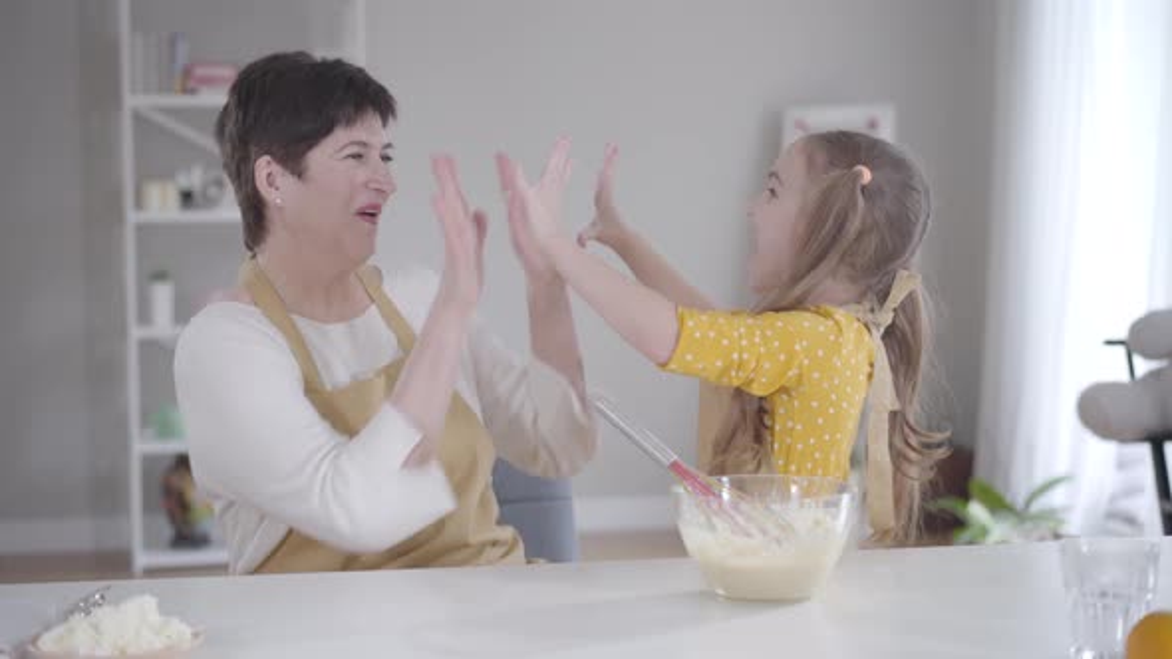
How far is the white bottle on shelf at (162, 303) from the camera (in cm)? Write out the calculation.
Edge pixels: (161, 270), (161, 329)
Physical span ≈ 20.7 cm
Span in pixels = 329 − 270 = 59 px
Focal length ≈ 1420 px
Depth = focal length × physical span ÷ span in pixels = 1420 × 20.7 ÷ 59 = 498.2 cm
